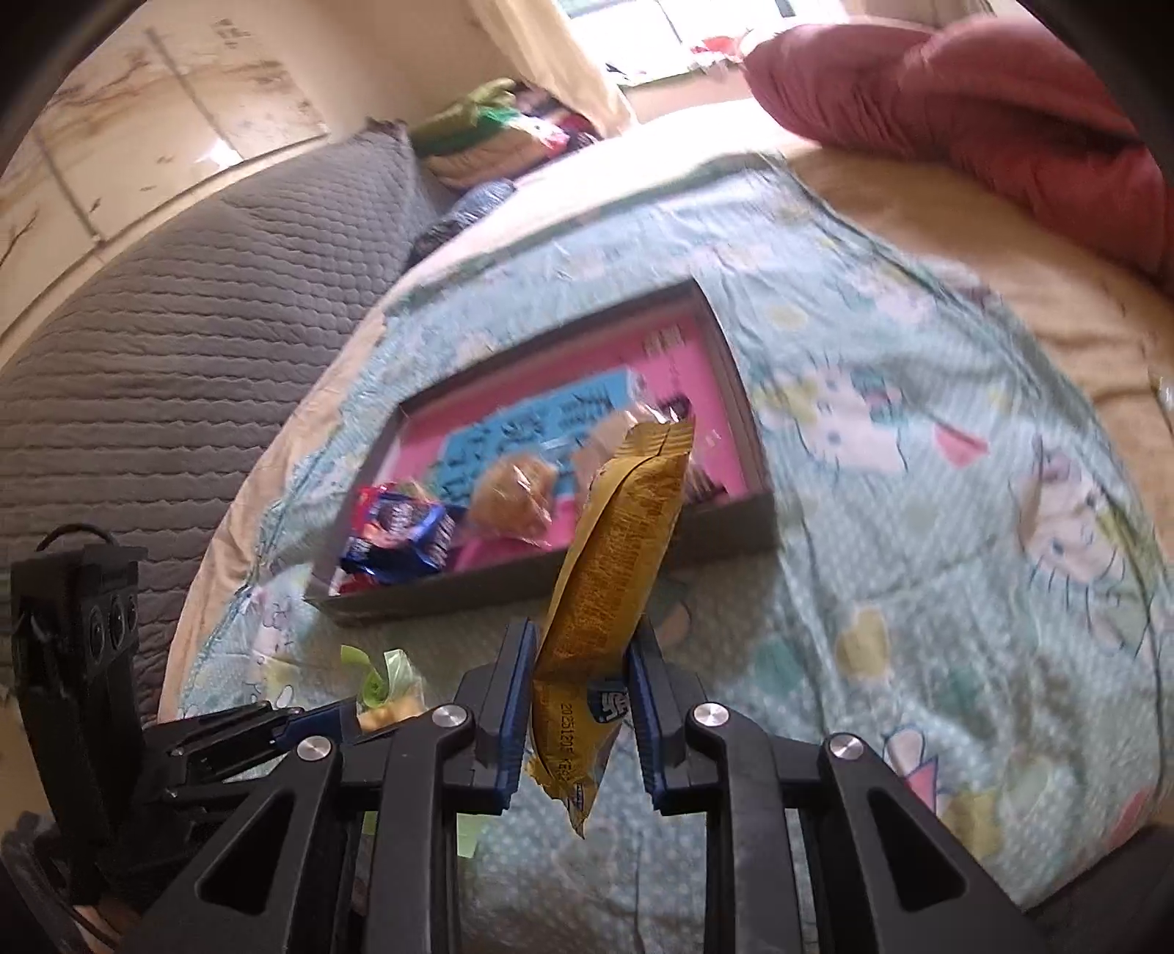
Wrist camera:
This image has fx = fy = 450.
1. Would the part of the grey quilted headboard at (315, 227) survive a crop that discards the right half of the image?
yes
2. Gust hitting the grey quilted headboard at (315, 227) on its outward-facing side: would it move right or left in the photo?
right
